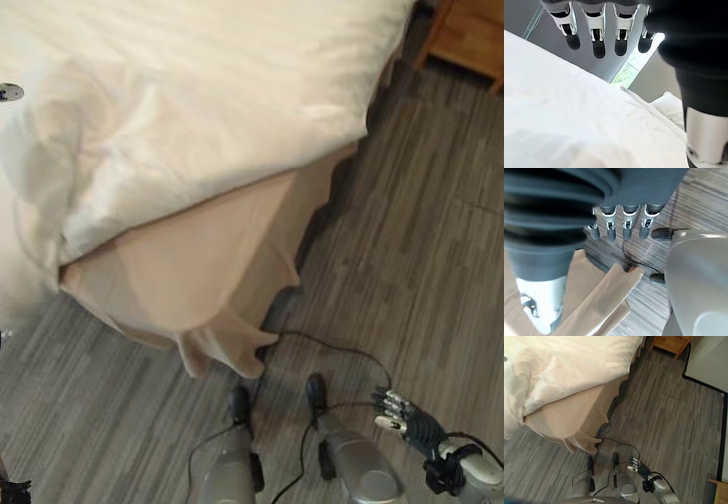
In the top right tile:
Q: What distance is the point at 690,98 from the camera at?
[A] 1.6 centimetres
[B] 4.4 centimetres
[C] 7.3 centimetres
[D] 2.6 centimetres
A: C
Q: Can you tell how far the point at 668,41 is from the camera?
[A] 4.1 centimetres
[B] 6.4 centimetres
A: B
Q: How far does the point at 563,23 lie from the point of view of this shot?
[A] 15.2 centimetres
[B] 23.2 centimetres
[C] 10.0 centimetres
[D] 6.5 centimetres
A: A
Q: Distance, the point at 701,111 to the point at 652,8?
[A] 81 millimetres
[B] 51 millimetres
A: B
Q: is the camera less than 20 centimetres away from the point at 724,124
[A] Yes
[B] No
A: A
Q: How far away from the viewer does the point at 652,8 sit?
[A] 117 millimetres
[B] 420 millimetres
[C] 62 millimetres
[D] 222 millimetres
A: C
